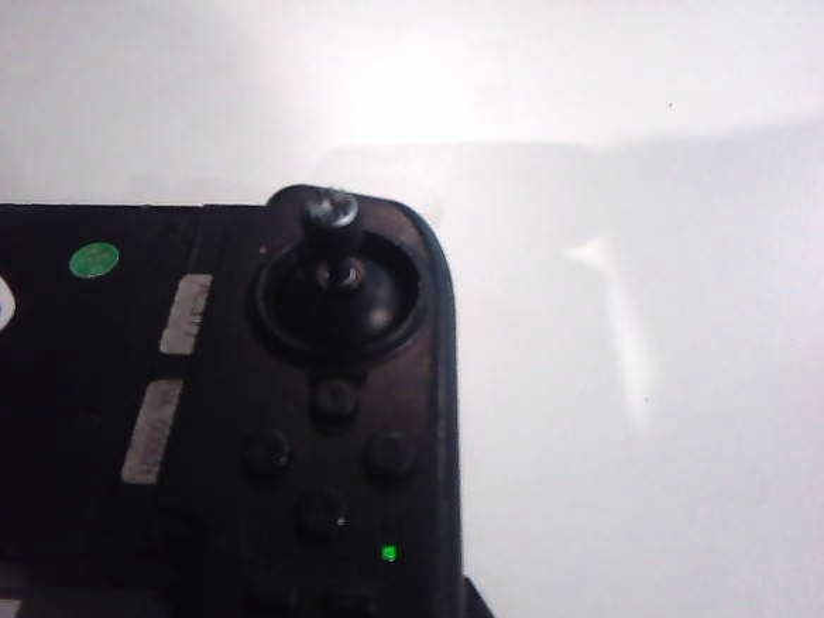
Q1. How far in the gripper's pointing direction does the twin stick at (332,216) lie beyond the fingertips?
A) 2.8 cm
B) 1.4 cm
C) 0.3 cm
D) 0.7 cm
A1. A

Q2. how much to move the arm left or right and up or down so it lines up with the twin stick at (332,216)
A) right by 0.1 cm; down by 4.7 cm
B) right by 0.1 cm; up by 4.7 cm
A2. B

